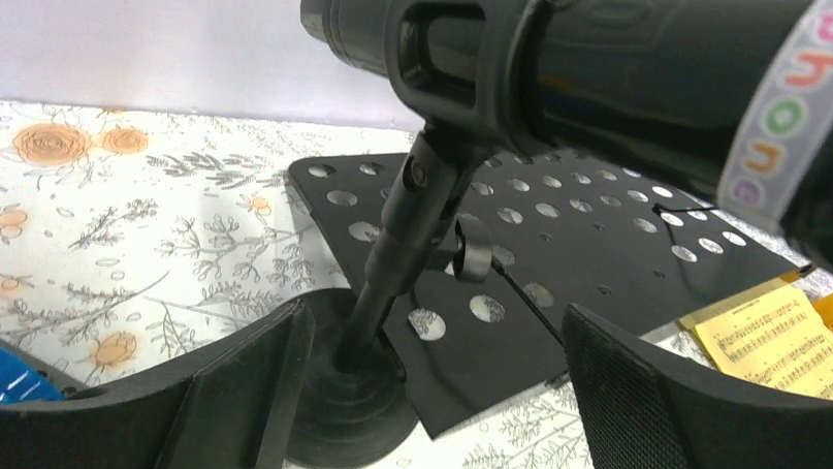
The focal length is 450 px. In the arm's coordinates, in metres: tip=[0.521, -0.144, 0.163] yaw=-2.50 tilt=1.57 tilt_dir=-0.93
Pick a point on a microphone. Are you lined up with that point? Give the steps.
Microphone: pixel (619, 73)
Where the gripper would land if lowered vertically: (433, 308)
Gap right in the picture ≈ 0.002 m
Gap up in the picture ≈ -0.007 m (as if seen from straight overhead; perspective puts the point's pixel above the landing spot)
Picture right, in the arm's axes = (cos(yaw), sin(yaw)) = (cos(-2.50), sin(-2.50)) = (-0.801, -0.598)
Picture up, in the arm's axes = (-sin(yaw), cos(yaw)) = (0.598, -0.801)
Move = gap right × picture right + gap up × picture up = 0.002 × (-0.801, -0.598) + (-0.007) × (0.598, -0.801) = (-0.006, 0.004) m
Target = tip + move = (0.521, -0.144) + (-0.006, 0.004) = (0.515, -0.140) m
Distance to move = √((-0.006)² + 0.004²) = 0.007 m
Lined up (within 0.02 m)? 0.007 < 0.02, so yes
